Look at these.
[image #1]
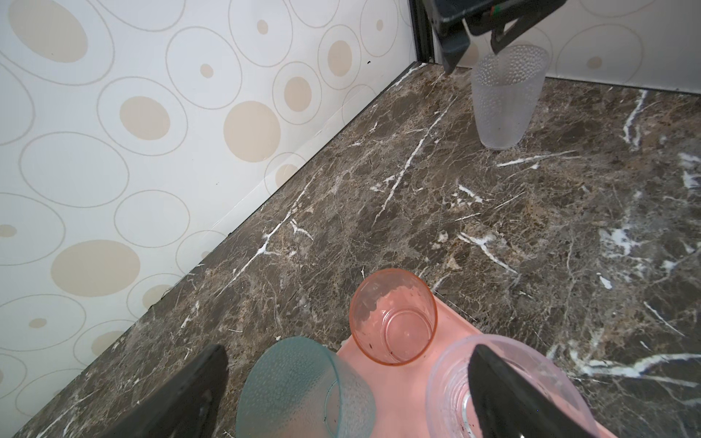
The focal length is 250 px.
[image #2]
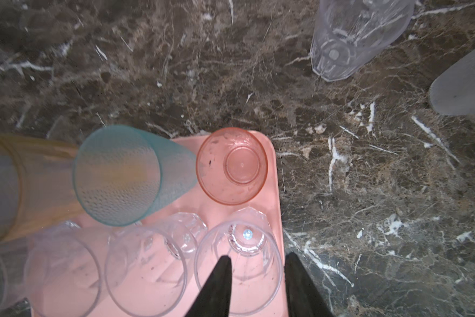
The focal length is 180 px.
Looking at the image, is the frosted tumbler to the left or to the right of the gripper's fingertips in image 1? right
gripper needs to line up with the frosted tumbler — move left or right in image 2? left
